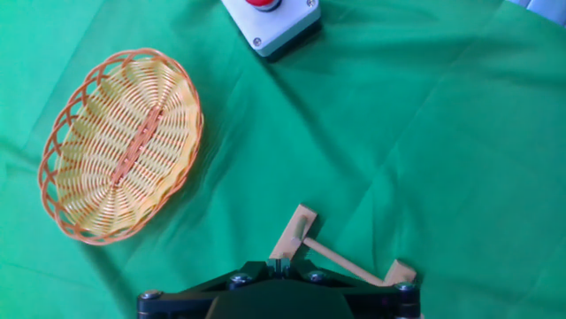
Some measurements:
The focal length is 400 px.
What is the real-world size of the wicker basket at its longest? I'd put the wicker basket at 21.5 centimeters.
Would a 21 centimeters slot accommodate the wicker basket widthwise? yes
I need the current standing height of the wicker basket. It's 3.6 centimeters tall.
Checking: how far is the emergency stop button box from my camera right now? Around 35.6 centimeters.
